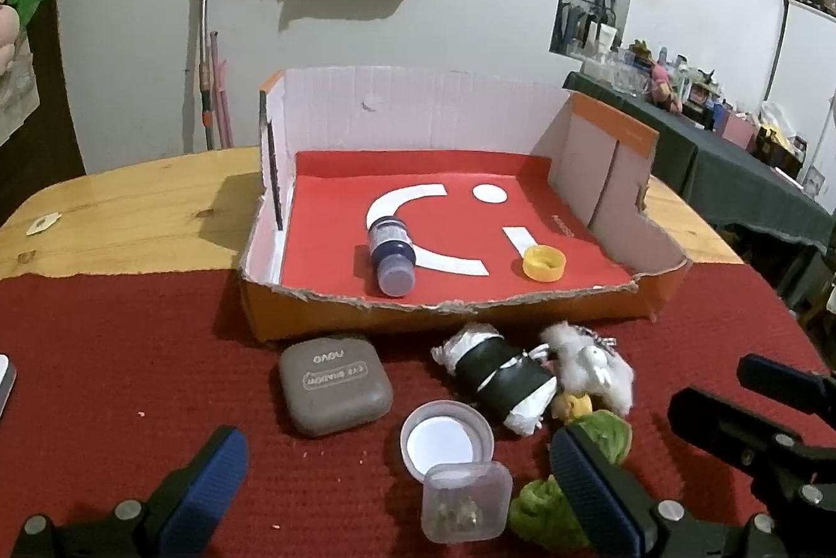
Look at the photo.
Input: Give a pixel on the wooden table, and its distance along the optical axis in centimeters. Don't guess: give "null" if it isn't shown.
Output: (133, 211), 31 cm
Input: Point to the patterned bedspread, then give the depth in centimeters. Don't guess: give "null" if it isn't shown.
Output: null
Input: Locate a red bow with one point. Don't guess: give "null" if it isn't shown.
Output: null
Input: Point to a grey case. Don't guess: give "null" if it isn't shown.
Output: (335, 388)
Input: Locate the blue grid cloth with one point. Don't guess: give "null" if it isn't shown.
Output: null
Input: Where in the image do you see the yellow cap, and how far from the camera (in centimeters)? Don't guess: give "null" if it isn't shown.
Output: (545, 263), 26 cm
